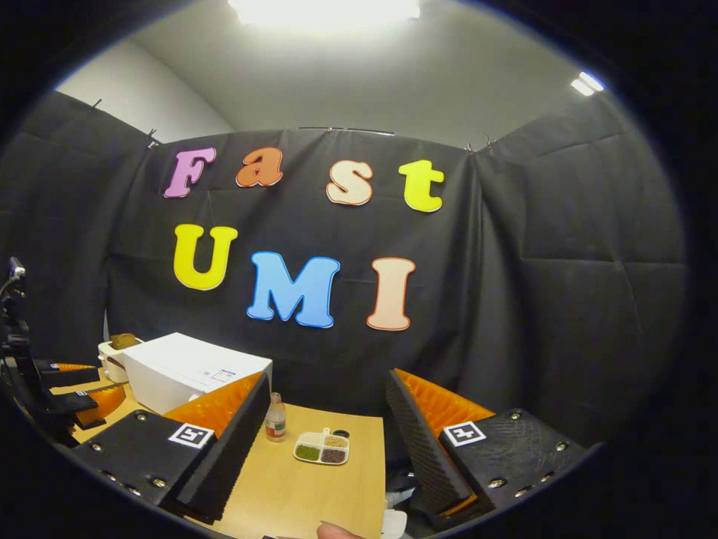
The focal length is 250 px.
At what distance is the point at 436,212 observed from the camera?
90.1 centimetres

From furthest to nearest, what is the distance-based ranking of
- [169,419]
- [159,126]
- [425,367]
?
[159,126] → [425,367] → [169,419]

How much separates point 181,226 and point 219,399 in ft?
3.633

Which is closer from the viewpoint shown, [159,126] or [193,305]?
[193,305]

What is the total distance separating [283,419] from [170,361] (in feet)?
1.218

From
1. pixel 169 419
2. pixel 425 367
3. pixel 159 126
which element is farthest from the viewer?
pixel 159 126

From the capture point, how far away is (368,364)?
832mm

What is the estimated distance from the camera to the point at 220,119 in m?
2.100

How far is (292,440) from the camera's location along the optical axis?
53.2 centimetres

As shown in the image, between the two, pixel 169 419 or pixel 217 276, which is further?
pixel 217 276

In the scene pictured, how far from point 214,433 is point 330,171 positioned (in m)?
1.029

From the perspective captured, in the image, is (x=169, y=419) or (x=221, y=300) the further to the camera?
(x=221, y=300)

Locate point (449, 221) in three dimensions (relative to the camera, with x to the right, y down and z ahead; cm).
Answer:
(36.2, -21.4, 88.4)

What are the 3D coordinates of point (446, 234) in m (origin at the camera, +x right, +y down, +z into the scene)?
(0.339, -0.151, 0.878)

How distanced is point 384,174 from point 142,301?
4.305ft

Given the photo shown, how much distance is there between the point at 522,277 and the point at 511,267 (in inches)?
2.56

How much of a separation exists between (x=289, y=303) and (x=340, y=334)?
231 millimetres

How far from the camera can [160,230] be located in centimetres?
85.4

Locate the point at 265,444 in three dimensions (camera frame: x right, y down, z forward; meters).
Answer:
(-0.249, 0.581, 0.482)

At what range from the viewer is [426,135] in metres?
2.447

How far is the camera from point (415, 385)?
123 mm

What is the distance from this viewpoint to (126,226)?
817 millimetres

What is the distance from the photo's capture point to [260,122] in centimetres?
236.8
